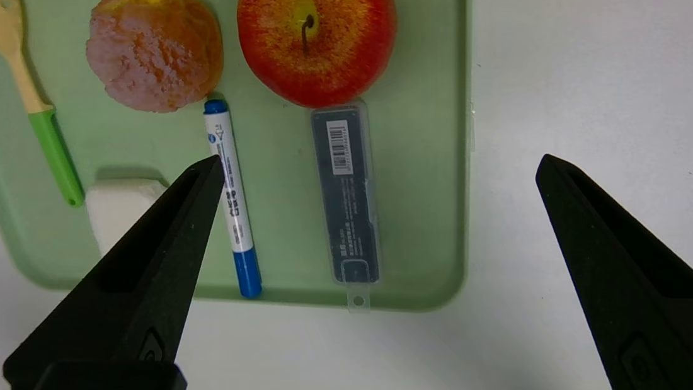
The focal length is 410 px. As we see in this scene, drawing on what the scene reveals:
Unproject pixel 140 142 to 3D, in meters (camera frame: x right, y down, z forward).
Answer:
(-0.152, -0.039, 0.300)

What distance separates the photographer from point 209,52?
0.240 metres

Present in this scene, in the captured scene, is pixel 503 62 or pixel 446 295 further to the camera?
pixel 446 295

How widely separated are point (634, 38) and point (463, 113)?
9.8 centimetres

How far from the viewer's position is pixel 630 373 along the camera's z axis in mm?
83

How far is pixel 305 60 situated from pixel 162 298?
5.15 inches

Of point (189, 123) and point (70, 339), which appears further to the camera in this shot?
point (189, 123)

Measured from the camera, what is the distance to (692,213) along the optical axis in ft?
0.805

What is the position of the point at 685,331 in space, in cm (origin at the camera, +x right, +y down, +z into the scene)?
(5.8, 2.3, 7.0)

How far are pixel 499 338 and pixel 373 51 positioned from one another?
226 millimetres

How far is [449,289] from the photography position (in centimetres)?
29.2

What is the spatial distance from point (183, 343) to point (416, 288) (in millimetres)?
213

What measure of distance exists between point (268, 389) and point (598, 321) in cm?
32.6

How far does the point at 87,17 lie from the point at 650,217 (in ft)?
1.280

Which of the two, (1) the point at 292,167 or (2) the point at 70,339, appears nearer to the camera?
(2) the point at 70,339

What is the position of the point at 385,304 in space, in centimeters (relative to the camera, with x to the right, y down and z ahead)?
(2.8, 8.0, 30.2)

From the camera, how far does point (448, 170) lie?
0.264 metres

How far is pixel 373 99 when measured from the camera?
0.259m

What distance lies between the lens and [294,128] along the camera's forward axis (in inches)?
10.78

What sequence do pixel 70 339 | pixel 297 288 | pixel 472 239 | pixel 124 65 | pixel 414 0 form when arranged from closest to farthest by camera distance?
1. pixel 70 339
2. pixel 124 65
3. pixel 414 0
4. pixel 472 239
5. pixel 297 288

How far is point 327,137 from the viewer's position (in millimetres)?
257

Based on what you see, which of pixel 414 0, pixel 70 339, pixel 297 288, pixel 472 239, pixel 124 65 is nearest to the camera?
pixel 70 339

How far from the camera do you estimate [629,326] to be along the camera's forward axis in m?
0.083
